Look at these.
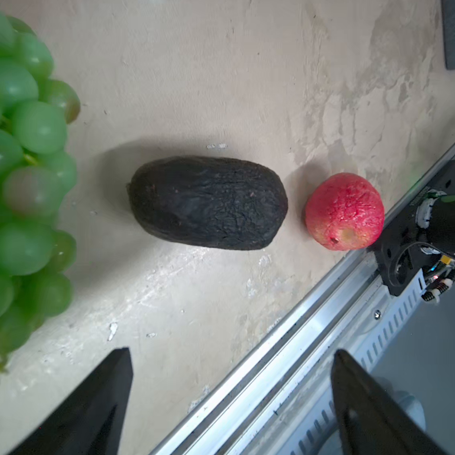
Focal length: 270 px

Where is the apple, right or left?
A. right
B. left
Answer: A. right
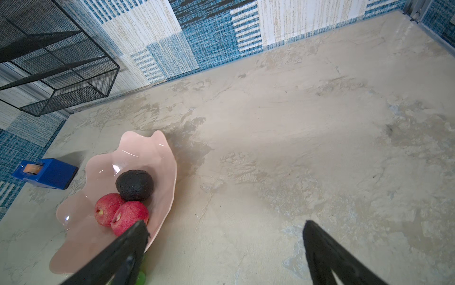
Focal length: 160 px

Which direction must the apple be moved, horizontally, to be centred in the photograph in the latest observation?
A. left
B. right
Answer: B. right
